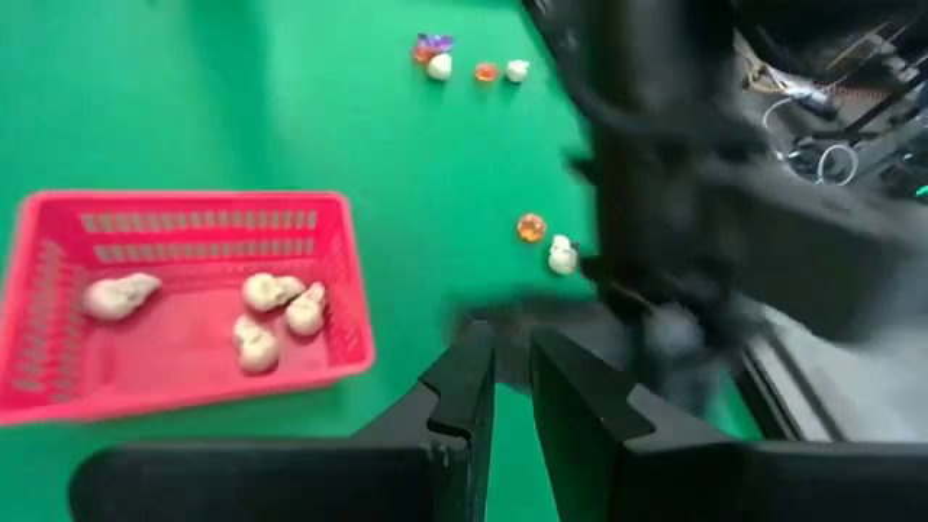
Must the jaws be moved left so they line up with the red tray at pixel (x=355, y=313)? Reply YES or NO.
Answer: YES
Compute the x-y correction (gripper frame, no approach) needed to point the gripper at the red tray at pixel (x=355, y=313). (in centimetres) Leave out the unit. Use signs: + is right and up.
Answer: [-7.2, -5.9]
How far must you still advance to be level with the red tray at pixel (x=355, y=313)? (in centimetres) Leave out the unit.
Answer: 13.3
